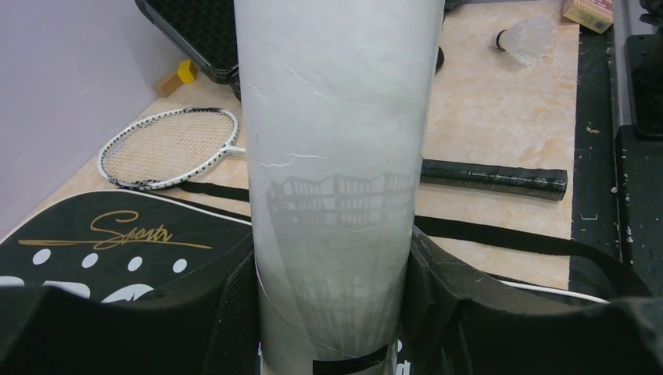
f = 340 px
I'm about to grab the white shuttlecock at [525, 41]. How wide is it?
Just about 7.2 centimeters.

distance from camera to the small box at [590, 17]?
Maybe 50.1 centimeters.

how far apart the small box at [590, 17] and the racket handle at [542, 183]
Straight line: 36.0 centimeters.

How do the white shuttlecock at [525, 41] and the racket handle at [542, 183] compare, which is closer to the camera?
It's the racket handle.

